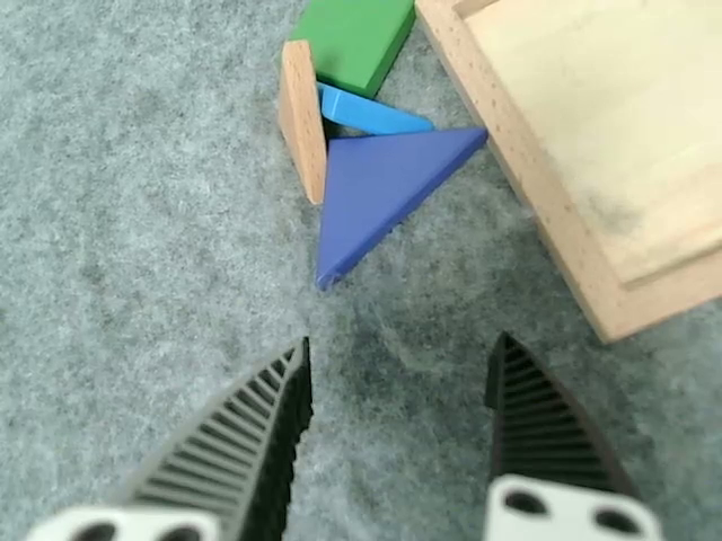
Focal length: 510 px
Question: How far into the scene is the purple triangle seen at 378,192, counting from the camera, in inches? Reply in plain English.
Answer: Measured from the camera, the purple triangle seen at 378,192 is 5.5 in away.

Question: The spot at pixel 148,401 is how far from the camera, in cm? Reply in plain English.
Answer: The spot at pixel 148,401 lies at roughly 14.8 cm from the camera.

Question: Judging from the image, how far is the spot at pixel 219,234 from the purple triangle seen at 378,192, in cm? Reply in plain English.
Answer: In the real scene, the spot at pixel 219,234 and the purple triangle seen at 378,192 are separated by 5.0 cm, point to point.

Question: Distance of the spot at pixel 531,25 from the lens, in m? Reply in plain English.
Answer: The distance from the camera to the spot at pixel 531,25 is 0.141 m.

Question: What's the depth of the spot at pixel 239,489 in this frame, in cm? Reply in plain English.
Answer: Measured from the camera, the spot at pixel 239,489 is 8.0 cm away.

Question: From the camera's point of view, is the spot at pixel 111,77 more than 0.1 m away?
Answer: yes

